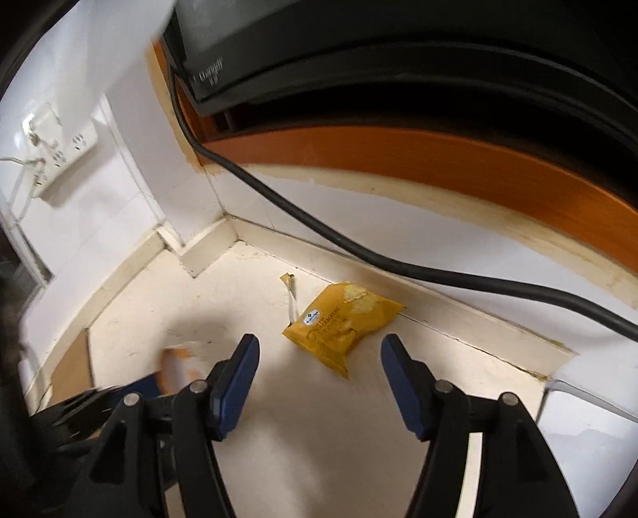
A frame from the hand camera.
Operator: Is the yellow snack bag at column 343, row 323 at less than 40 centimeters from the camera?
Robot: Yes.
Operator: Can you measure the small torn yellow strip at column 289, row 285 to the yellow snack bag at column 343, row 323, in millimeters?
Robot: 84 millimeters.
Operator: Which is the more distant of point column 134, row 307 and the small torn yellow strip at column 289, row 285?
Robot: Point column 134, row 307.
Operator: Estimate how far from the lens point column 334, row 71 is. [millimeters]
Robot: 86 millimeters.
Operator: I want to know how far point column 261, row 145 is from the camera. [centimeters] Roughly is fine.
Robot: 16 centimeters.
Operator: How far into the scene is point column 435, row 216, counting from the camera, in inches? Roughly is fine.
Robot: 4 inches.
